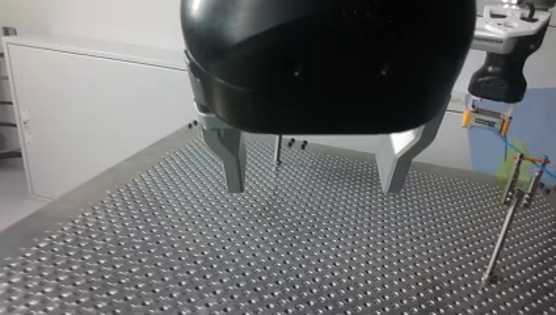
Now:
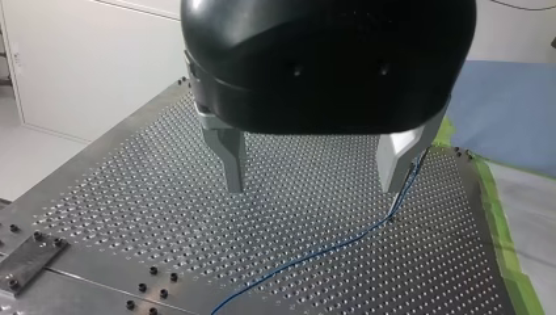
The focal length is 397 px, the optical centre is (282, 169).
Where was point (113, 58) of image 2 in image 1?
[124, 118]
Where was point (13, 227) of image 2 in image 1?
out of view
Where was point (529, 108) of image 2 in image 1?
out of view
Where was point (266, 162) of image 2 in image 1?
[299, 207]
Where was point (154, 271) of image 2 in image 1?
out of view
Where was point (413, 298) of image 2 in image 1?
out of view
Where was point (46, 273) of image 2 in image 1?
out of view
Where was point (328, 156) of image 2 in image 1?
[379, 199]
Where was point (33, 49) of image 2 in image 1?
[42, 114]
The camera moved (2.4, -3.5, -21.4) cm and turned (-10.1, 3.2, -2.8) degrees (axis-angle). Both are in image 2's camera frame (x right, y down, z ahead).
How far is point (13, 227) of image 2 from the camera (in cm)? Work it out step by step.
In image 1: out of view, so can't triangulate
Estimated depth ~ 56.7 cm
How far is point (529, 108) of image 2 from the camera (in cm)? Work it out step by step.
In image 1: out of view, so can't triangulate
Estimated depth ~ 126.5 cm
